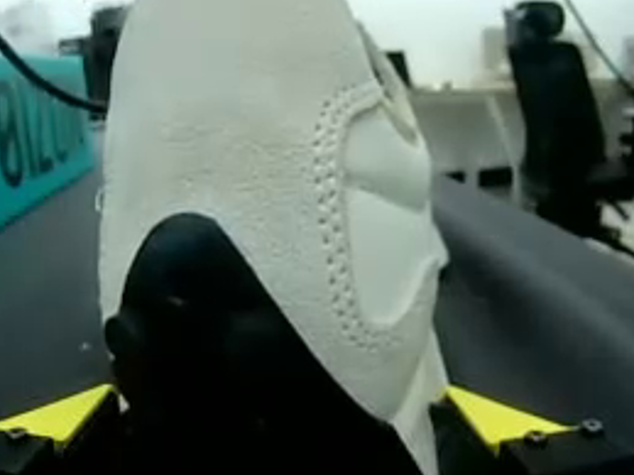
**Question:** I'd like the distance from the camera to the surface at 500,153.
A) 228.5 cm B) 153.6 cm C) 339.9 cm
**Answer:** C) 339.9 cm

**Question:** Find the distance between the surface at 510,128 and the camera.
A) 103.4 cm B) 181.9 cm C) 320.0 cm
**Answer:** C) 320.0 cm

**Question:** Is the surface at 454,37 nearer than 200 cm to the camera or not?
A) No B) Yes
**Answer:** A) No

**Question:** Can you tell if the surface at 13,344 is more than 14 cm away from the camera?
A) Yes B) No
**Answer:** A) Yes

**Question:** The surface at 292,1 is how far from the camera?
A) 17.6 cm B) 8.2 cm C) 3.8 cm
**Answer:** B) 8.2 cm

